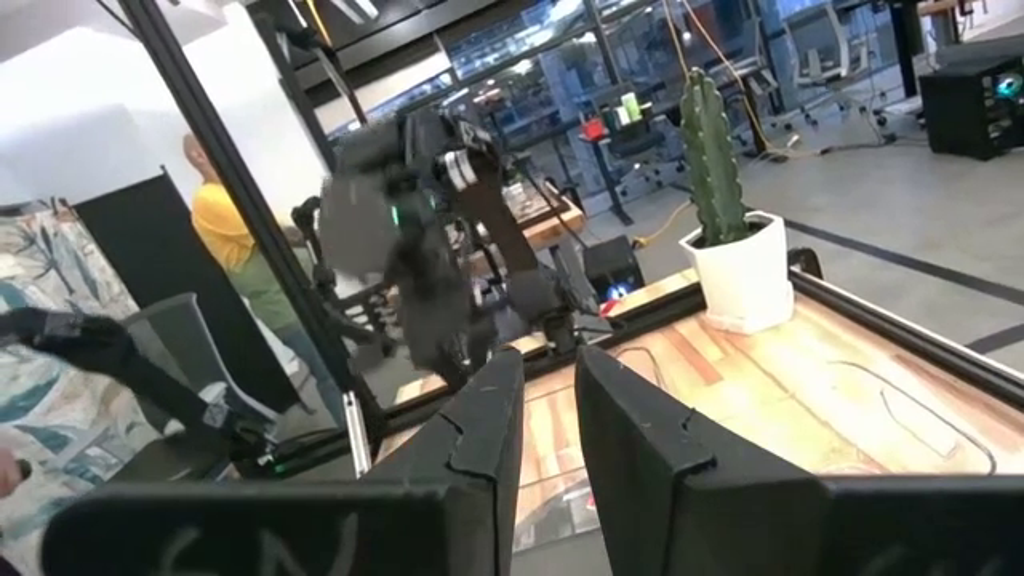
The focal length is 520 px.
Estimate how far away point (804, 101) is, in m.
4.626
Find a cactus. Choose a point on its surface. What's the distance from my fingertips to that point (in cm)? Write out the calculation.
Where the fingertips would meet: at (560, 371), depth ≈ 10.9 cm
Cactus: at (706, 125), depth ≈ 67.9 cm
Ahead = object depth − fingertip depth = 67.9 − 10.9 = 57.0 cm
Right of the fingertips ≈ 24.7 cm
Down from the fingertips ≈ -22.4 cm
Straight-line distance = √(ahead² + right² + down²) = √(57.0² + 24.7² + (-22.4)²) = 66.0 cm
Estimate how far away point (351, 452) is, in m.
0.919
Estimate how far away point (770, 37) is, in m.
4.639
